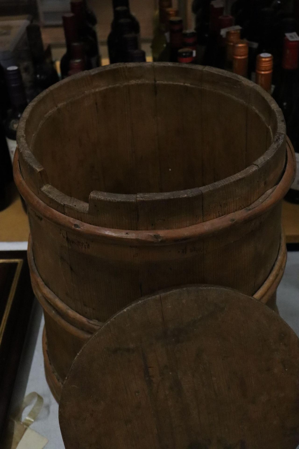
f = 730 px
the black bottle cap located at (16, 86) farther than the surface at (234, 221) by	374 millimeters.
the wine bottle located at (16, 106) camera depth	1262 millimeters.
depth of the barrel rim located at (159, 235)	834 millimeters.
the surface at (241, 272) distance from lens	916 millimeters.
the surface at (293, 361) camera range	909 millimeters.
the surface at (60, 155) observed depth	1063 millimeters.
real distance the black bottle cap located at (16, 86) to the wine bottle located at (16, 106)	48 millimeters.
